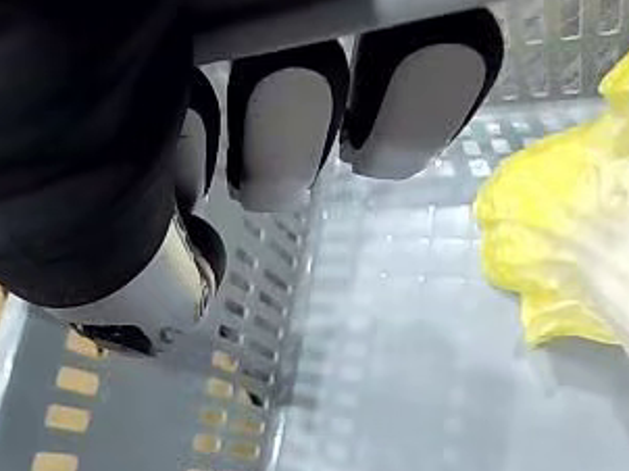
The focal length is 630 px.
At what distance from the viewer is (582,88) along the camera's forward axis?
31.6 centimetres

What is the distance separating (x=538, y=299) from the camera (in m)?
0.29

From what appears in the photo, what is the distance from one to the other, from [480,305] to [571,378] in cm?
5.0

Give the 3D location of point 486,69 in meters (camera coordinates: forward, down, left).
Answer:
(0.102, -0.024, -0.024)

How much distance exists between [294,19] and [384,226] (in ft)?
0.95

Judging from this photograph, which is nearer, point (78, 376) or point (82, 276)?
point (82, 276)

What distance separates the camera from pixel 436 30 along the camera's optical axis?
9.5 cm

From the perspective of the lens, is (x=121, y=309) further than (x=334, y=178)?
No

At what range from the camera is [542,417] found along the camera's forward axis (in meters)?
0.31

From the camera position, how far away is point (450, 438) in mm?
318

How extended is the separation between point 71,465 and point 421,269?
0.20 meters

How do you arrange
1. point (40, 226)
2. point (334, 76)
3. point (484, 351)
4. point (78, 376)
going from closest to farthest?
point (40, 226) → point (334, 76) → point (78, 376) → point (484, 351)

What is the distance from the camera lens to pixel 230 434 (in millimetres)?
319

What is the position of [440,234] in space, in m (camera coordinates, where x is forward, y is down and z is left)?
(0.348, 0.000, -0.062)

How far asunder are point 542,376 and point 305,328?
0.377 feet

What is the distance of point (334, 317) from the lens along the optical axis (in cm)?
35.5

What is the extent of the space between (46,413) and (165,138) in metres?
0.18

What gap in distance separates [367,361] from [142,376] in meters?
0.13

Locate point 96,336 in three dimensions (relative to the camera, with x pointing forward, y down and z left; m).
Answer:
(0.110, 0.019, 0.040)

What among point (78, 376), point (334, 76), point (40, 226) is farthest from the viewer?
point (78, 376)

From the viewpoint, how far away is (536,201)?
0.907 ft

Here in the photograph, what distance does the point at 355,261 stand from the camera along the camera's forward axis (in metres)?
0.36
